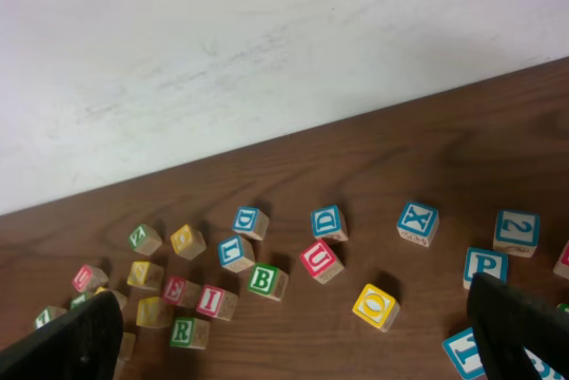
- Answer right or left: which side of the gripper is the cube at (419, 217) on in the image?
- Right.
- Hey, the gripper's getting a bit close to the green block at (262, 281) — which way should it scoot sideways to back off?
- Right.
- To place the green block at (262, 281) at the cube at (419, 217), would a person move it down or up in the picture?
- Up.
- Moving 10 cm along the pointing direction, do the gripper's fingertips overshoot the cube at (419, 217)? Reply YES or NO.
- NO.
